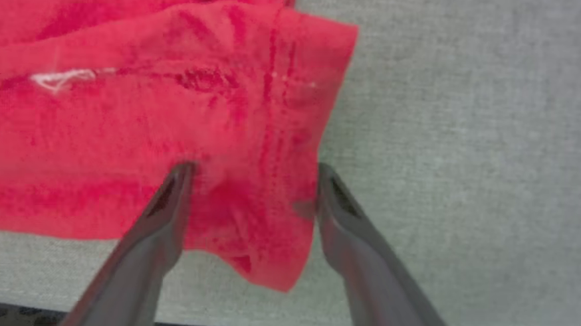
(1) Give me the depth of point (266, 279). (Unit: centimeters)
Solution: 11 cm
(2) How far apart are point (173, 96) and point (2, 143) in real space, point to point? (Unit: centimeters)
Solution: 6 cm
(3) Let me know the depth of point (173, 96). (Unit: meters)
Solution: 0.10 m
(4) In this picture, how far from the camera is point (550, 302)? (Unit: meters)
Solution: 0.14 m
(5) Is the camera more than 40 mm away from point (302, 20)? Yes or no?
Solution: yes
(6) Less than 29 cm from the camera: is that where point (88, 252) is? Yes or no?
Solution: yes
